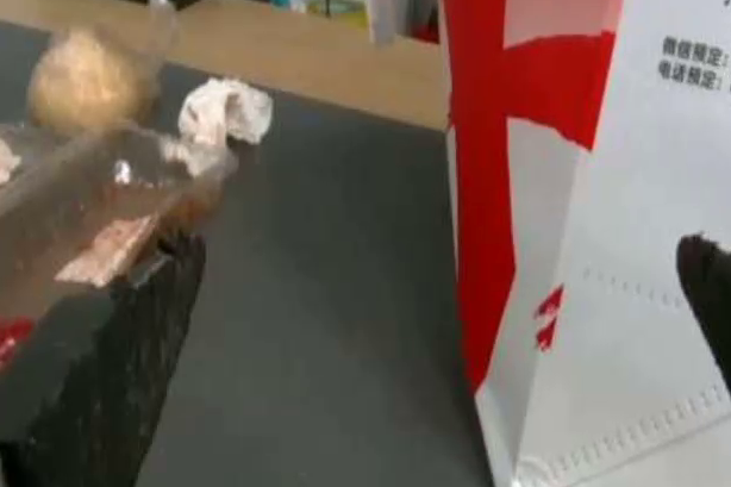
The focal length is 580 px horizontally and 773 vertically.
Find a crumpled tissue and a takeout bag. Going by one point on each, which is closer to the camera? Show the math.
Crumpled tissue: pixel (225, 111), depth ≈ 48.3 cm
Takeout bag: pixel (704, 182), depth ≈ 20.9 cm
Depths: 20.9 < 48.3
Closer to the camera: takeout bag
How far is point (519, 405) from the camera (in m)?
0.255
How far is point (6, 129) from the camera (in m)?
0.424
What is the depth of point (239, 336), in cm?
32.8
